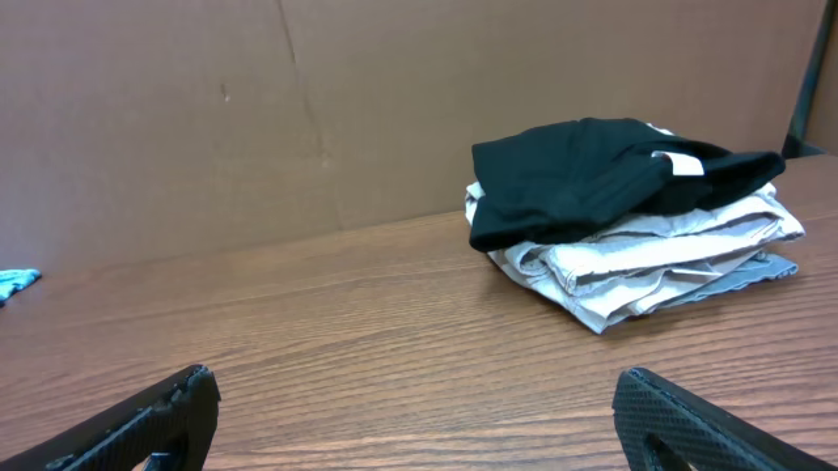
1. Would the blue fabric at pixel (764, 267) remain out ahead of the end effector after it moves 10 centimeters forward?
Yes.
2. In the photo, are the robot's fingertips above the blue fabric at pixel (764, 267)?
No.
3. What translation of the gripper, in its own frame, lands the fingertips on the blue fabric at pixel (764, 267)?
Right by 296 millimeters / down by 104 millimeters / forward by 246 millimeters.
